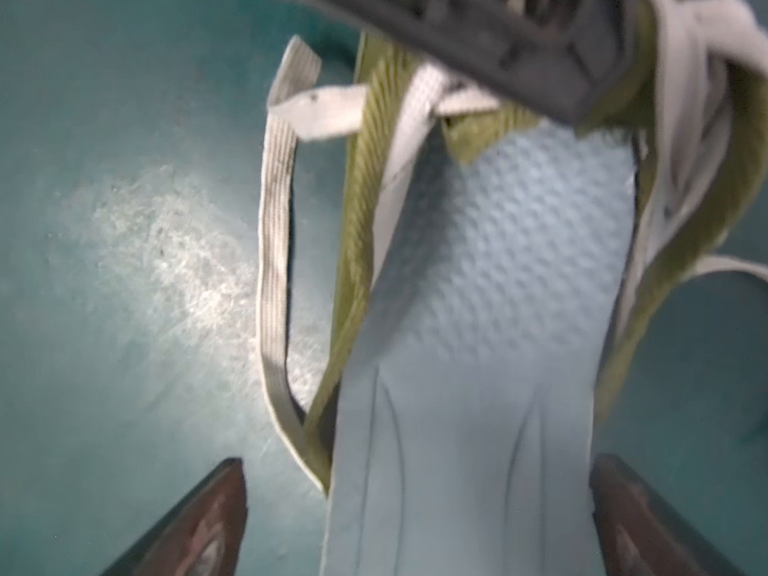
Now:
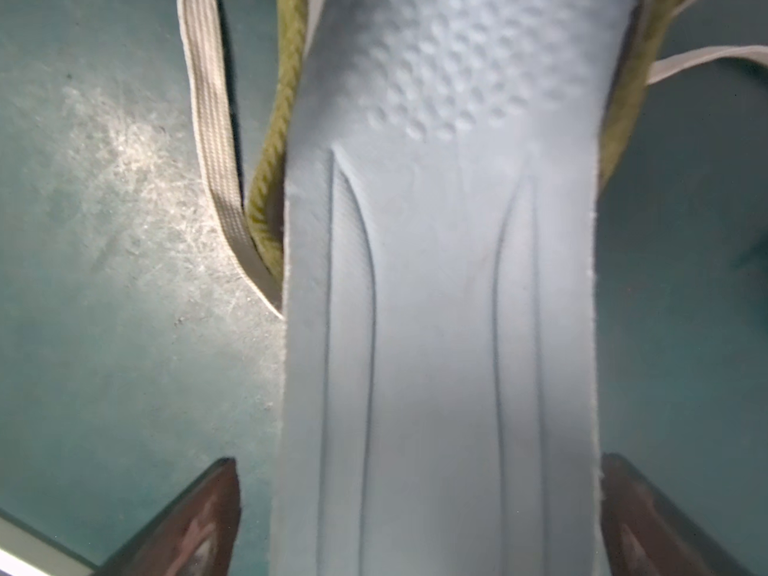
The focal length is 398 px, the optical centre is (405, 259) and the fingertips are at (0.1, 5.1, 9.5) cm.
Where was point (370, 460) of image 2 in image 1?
out of view
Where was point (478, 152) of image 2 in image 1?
[495, 375]
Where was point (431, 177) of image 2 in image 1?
[457, 390]
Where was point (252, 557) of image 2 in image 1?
out of view
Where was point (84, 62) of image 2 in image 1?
[176, 241]
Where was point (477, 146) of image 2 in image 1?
[495, 370]
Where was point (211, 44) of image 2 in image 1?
[280, 236]
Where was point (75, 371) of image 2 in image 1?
[109, 502]
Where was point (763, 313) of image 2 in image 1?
out of view
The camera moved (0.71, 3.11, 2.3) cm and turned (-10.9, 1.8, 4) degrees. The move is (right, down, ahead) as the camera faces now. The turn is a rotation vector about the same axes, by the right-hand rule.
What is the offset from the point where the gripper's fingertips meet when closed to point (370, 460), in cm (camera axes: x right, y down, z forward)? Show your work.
Match in image 1: out of view, so can't triangulate
Estimated depth ≈ 7.9 cm
Right of the camera ≈ -0.7 cm
Down from the camera ≈ 3.7 cm
From the fingertips = (right, down, depth) - fingertips = (-0.7, 3.7, 7.9) - (0.1, 5.1, 9.5) = (-0.8, -1.4, -1.6) cm
If I closed now, would that point be between the fingertips? no
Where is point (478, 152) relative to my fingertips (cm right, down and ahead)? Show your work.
Match in image 1: (495, 375)
Lens distortion: small, but non-square pixels can throw off triangulation
Estimated depth ≈ 7.8 cm
Right of the camera = (x - centre x) * depth / focal length = (478 - 405) * 7.8 / 398 = 1.4 cm
Down from the camera = (y - centre y) * depth / focal length = (152 - 259) * 7.8 / 398 = -2.1 cm
From the fingertips = (right, down, depth) - fingertips = (1.4, -2.1, 7.8) - (0.1, 5.1, 9.5) = (1.3, -7.2, -1.7) cm
If I closed now, would that point be between the fingertips? no
